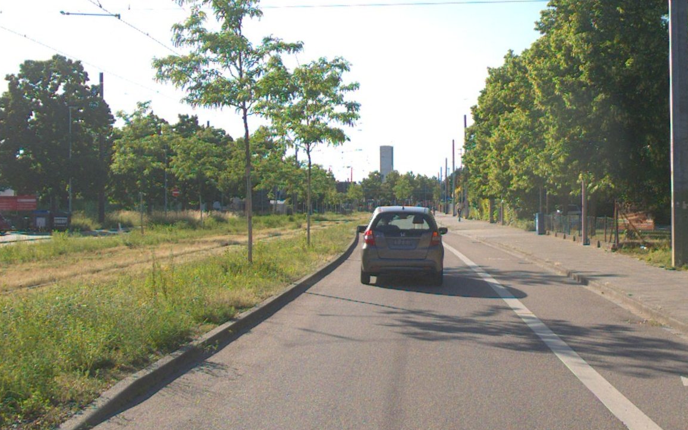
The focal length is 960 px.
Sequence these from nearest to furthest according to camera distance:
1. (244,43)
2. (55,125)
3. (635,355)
1. (635,355)
2. (244,43)
3. (55,125)

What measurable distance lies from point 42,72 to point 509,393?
7018 cm

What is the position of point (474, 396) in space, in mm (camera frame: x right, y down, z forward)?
(1111, 1467, 8087)

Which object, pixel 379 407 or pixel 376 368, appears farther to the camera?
pixel 376 368

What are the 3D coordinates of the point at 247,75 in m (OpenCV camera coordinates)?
(-1.91, -2.64, 19.23)

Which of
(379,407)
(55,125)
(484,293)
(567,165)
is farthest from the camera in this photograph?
(55,125)

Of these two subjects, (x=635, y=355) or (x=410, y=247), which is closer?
(x=635, y=355)

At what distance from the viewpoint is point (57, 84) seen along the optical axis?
7363 cm

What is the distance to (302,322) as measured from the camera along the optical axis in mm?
13198

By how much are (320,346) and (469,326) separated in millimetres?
2833

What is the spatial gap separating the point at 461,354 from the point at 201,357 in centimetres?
279

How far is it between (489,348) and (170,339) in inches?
141

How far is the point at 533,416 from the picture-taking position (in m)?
7.33

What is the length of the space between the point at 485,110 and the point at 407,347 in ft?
171

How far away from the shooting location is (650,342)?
1147cm

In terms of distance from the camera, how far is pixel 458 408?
25.0 feet

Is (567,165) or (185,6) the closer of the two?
(185,6)

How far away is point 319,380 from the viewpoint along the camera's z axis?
889cm

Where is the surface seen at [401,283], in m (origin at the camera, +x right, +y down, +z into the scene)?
(1.17, 1.34, 19.50)

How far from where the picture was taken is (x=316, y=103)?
29.1m

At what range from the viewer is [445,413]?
7.46 metres

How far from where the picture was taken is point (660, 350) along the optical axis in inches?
428

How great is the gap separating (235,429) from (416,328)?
20.0 feet
